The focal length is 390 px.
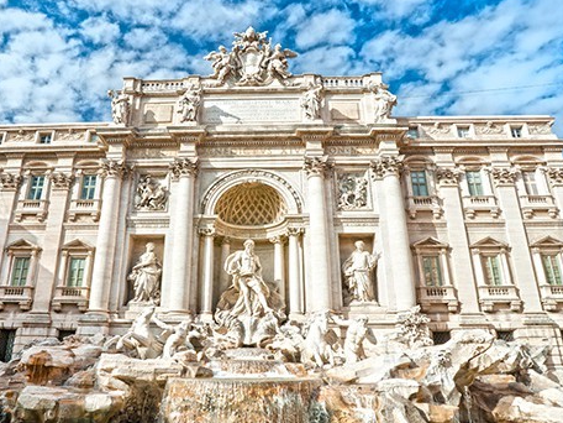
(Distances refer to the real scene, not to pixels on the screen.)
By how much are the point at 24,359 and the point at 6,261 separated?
8467 mm

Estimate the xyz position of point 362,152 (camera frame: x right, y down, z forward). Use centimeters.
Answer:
(404, -294, 2005)

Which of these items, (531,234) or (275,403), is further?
(531,234)

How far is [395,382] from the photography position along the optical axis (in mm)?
9751

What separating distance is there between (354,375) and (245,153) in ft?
39.3

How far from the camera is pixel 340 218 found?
61.4 feet

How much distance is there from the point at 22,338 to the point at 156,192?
883 cm

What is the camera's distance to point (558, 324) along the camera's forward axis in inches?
694

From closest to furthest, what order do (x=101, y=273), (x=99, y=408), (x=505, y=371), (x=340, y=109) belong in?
(x=99, y=408), (x=505, y=371), (x=101, y=273), (x=340, y=109)

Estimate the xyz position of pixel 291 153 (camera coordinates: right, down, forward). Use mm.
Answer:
(493, -2854, 19631)

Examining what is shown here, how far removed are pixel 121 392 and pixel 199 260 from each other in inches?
346

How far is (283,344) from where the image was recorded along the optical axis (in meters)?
14.2

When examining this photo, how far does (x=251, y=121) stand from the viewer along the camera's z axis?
20.1 m

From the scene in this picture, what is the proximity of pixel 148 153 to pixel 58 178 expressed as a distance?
4845 mm

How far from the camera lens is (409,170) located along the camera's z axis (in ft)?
67.5

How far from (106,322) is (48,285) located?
3.85 m

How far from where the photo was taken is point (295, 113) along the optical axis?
20.4 m

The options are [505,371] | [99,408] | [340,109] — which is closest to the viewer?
[99,408]

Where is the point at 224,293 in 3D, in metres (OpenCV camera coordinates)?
(-2.65, 3.78, 17.61)

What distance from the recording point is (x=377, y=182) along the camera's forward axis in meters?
19.4

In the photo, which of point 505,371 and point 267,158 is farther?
point 267,158

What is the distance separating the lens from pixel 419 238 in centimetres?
1914

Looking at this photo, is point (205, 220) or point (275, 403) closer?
point (275, 403)
